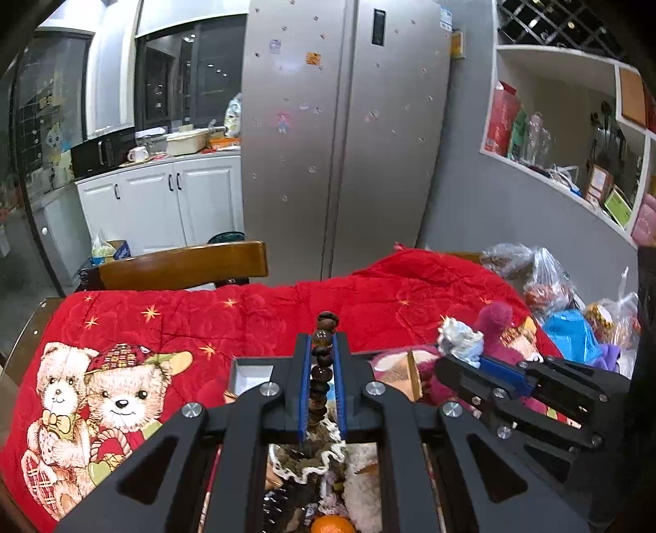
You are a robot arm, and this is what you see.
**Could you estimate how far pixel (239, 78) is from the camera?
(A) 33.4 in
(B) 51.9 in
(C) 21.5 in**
B

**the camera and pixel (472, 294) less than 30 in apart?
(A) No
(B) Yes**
B

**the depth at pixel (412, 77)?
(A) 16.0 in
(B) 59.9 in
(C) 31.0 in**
C

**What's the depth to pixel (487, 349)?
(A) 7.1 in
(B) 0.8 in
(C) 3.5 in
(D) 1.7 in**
A

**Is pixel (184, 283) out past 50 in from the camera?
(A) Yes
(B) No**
B

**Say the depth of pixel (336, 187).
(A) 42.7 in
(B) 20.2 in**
A

